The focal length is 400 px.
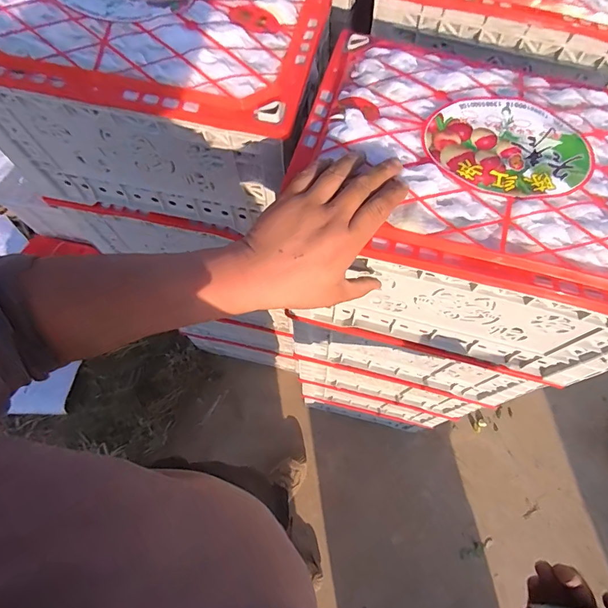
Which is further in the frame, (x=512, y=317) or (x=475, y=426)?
(x=475, y=426)

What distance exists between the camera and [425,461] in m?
1.243

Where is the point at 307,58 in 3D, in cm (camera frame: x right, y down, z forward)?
(0.7, -28.5, 46.1)

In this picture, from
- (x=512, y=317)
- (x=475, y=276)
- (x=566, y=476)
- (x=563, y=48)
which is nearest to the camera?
(x=475, y=276)

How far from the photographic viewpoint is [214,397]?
136.9 centimetres

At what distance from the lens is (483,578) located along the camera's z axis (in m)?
1.123

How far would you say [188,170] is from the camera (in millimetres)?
535

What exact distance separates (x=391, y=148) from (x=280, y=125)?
123 mm

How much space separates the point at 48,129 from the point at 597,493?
157.9cm

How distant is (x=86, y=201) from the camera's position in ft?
2.157

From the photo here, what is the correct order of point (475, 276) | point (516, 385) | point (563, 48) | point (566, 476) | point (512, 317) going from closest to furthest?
point (475, 276), point (512, 317), point (563, 48), point (516, 385), point (566, 476)

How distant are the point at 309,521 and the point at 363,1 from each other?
130.6 cm

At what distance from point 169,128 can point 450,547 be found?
1.292m

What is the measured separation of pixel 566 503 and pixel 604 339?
41.90 inches

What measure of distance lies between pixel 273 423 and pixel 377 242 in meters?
1.089

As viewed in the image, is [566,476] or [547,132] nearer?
[547,132]

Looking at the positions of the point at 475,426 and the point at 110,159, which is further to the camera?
the point at 475,426

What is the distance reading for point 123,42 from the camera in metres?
0.434

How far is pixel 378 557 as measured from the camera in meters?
1.203

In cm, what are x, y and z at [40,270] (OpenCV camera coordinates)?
(-21.9, -2.8, 35.6)

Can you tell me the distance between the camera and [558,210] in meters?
0.346

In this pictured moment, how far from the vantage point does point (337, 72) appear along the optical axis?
1.448ft

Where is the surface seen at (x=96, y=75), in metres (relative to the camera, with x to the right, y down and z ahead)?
(-0.215, -0.240, 0.437)
